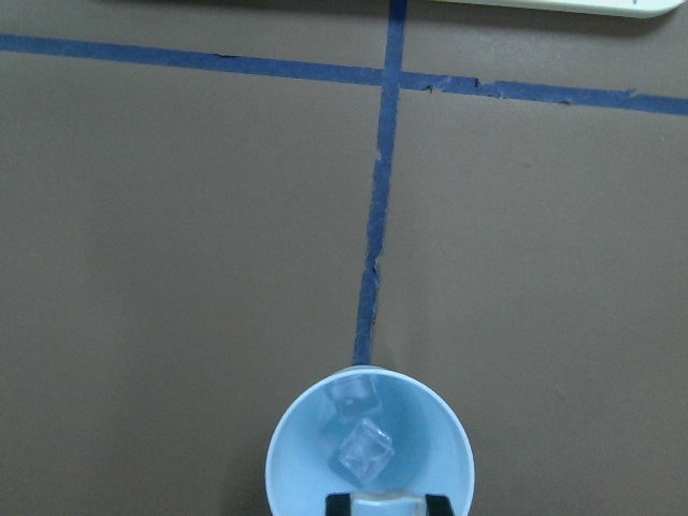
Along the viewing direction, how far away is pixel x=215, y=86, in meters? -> 0.281 metres
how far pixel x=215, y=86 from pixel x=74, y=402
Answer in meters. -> 0.190 metres
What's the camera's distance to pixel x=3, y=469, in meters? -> 0.266 metres
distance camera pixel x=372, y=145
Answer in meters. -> 0.277 metres
